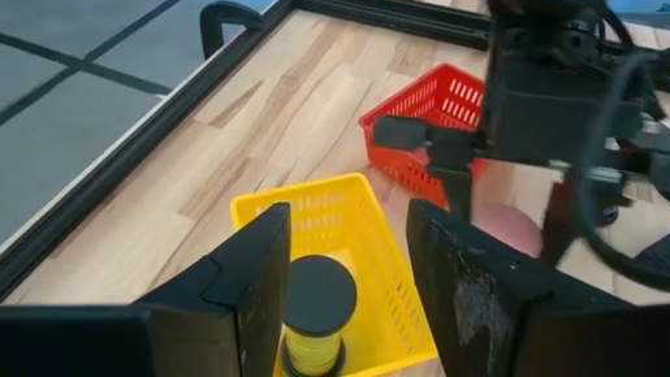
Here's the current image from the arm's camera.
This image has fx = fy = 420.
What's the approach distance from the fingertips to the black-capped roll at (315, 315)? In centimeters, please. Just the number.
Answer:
8.3
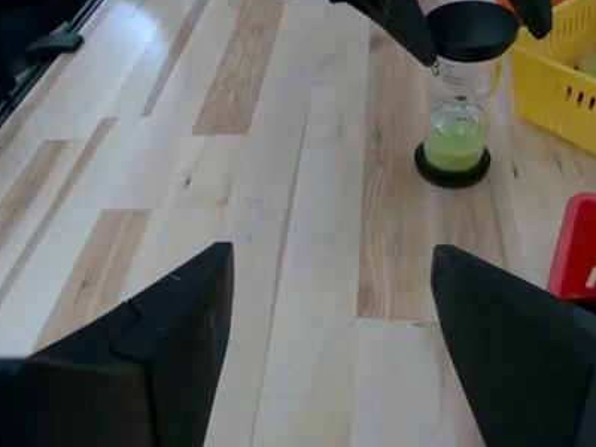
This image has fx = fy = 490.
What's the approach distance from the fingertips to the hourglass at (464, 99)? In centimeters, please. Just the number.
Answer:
16.3
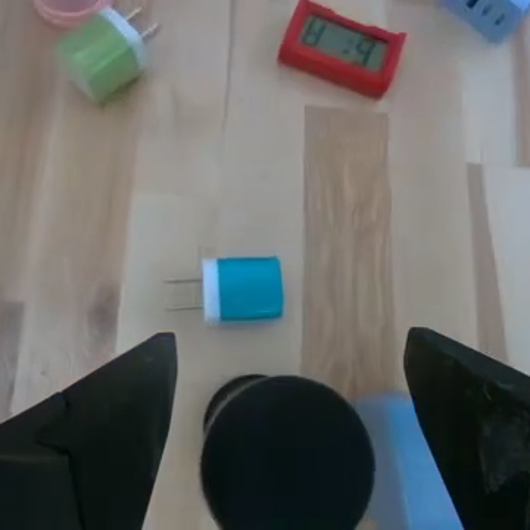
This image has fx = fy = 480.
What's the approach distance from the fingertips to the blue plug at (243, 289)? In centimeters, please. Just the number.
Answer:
9.2
